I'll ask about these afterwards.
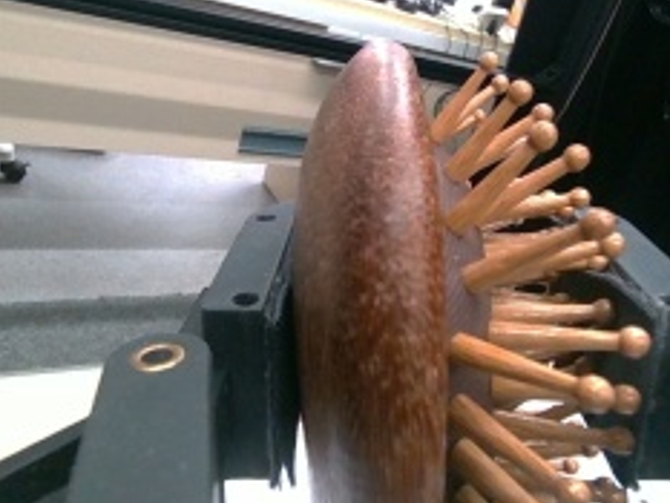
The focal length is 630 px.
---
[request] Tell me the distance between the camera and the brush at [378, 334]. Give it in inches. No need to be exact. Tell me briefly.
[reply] It's 3 inches away.
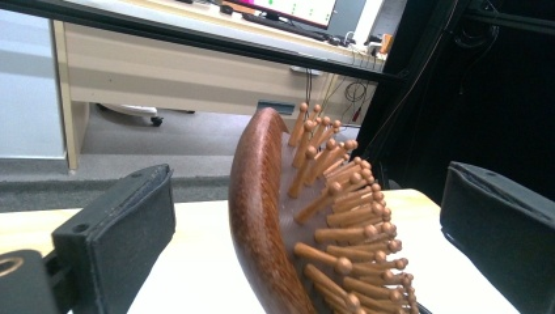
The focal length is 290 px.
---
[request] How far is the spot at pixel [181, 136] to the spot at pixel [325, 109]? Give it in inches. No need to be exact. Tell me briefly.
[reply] Straight line: 34 inches.
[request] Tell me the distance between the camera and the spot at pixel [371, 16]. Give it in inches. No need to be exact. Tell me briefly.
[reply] 173 inches.
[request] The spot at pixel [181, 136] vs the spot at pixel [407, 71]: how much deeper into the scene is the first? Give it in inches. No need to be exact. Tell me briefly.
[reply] 17 inches.
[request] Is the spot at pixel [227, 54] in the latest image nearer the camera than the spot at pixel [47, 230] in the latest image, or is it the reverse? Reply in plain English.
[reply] The spot at pixel [47, 230] in the latest image, it seems.
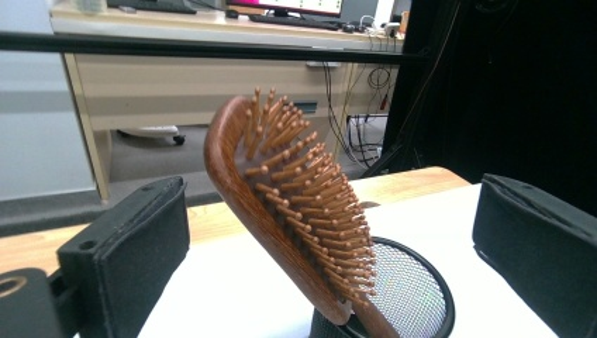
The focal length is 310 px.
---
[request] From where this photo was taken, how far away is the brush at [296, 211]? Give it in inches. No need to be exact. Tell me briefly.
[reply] The camera is 5 inches from the brush at [296, 211].
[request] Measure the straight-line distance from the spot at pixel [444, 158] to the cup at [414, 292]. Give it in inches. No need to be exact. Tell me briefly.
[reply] 56 inches
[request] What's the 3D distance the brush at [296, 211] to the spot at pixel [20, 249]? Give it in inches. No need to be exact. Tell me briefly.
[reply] Looks like 15 inches.
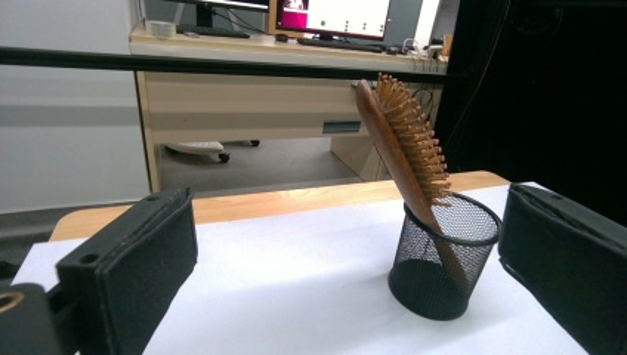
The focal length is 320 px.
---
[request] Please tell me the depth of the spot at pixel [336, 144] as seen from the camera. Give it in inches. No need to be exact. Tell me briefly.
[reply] Depth: 86 inches.
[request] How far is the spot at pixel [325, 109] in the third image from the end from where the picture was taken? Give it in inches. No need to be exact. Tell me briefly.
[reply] It's about 62 inches away.
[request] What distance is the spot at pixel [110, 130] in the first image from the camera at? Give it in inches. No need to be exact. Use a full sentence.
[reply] The spot at pixel [110, 130] in the first image sits about 51 inches away.
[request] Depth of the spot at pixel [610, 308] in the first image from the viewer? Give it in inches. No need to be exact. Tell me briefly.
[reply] Its depth is about 3 inches.
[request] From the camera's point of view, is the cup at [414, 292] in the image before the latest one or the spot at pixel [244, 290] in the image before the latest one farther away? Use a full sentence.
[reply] The spot at pixel [244, 290] in the image before the latest one, it's more distant.
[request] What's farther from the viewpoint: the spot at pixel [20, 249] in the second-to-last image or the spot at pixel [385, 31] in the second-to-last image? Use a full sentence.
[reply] The spot at pixel [385, 31] in the second-to-last image is further away.
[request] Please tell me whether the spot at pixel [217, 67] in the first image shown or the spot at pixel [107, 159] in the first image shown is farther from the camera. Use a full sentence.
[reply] The spot at pixel [107, 159] in the first image shown is farther.
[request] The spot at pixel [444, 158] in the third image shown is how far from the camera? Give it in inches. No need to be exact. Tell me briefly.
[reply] I'd estimate 59 inches.
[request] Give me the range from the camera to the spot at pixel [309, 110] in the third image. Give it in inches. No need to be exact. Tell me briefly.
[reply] Approximately 61 inches.
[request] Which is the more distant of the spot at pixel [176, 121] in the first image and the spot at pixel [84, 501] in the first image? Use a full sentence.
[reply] The spot at pixel [176, 121] in the first image is farther.
